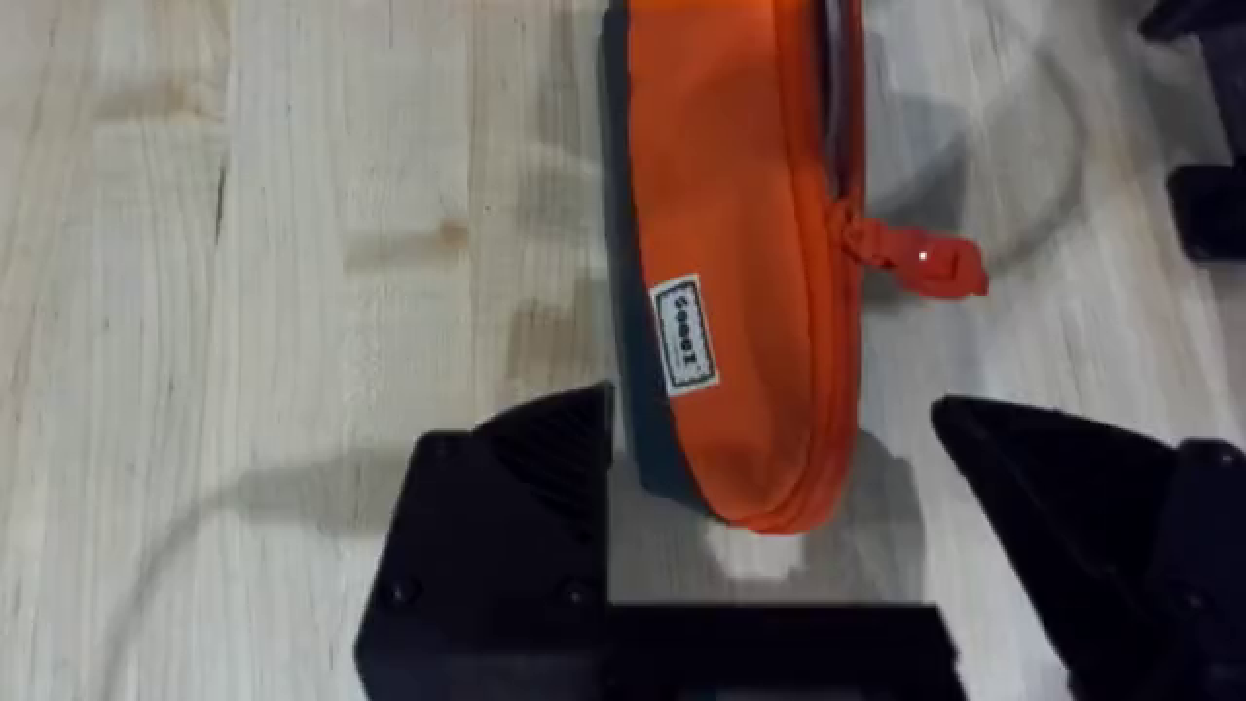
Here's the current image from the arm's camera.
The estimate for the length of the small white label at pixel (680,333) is 3.6 centimetres.
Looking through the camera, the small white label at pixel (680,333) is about 22.7 centimetres away.
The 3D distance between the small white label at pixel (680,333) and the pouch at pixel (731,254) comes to 3.2 centimetres.
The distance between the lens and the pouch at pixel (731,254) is 20.8 centimetres.
